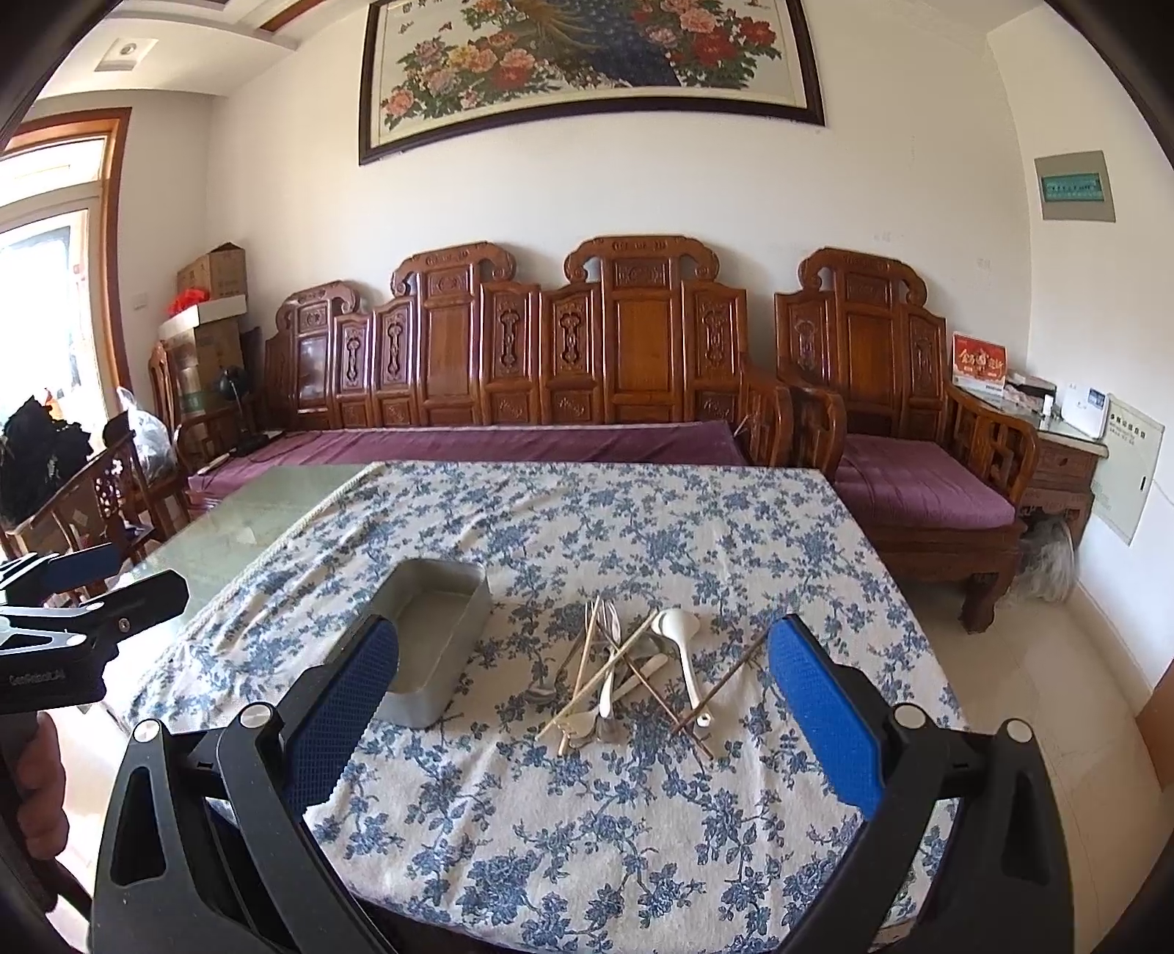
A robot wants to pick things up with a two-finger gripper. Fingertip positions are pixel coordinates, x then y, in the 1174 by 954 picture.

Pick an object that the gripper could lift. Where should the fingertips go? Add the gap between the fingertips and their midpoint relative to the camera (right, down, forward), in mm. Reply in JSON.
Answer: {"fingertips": [[627, 627], [705, 646]], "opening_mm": 88, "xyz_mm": [88, 152, 466]}

